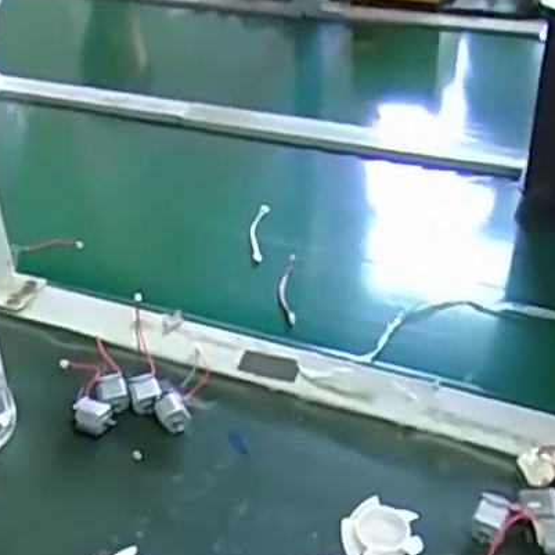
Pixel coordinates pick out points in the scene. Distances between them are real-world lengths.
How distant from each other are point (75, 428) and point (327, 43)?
0.777 meters

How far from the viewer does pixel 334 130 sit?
2.848 feet

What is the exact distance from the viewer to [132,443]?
0.509 meters

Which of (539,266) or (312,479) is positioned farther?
(539,266)

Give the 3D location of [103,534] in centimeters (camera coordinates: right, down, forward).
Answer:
(-9.5, 14.0, 45.4)

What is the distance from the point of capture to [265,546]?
45.4 cm

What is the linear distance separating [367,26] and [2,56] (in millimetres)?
655

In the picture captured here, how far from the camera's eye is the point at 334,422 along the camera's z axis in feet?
1.715

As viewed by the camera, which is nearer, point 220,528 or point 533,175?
point 220,528

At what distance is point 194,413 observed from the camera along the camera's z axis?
52.9cm

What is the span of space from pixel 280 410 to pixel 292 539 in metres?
0.096

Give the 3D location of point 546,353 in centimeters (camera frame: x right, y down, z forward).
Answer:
(22.8, 6.5, 73.2)

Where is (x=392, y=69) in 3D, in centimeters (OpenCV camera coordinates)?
(16.1, -29.1, 117.9)

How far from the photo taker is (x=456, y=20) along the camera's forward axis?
109.8cm

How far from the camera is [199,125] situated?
35.32 inches

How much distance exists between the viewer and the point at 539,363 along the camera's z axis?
0.738 m

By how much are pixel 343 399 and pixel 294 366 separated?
0.044 meters

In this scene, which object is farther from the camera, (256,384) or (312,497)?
(256,384)

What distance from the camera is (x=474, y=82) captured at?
4.595 feet

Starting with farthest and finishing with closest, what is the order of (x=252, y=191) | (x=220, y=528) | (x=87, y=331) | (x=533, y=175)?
(x=252, y=191) > (x=533, y=175) > (x=87, y=331) > (x=220, y=528)

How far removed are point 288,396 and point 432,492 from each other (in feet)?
0.367

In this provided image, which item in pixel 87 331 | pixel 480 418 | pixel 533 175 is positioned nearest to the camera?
pixel 480 418

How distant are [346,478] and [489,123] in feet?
3.494
